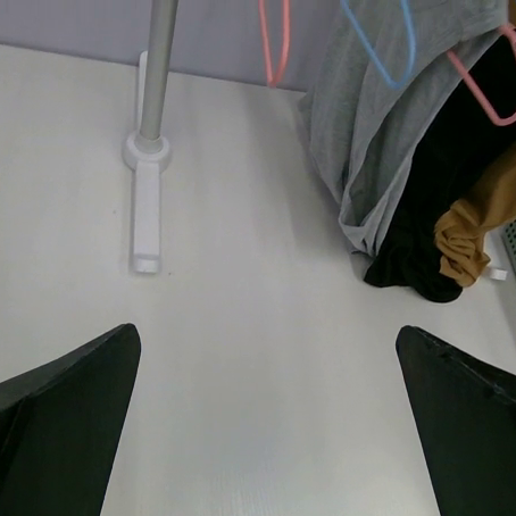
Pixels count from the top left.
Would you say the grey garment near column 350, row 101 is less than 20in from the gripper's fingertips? Yes
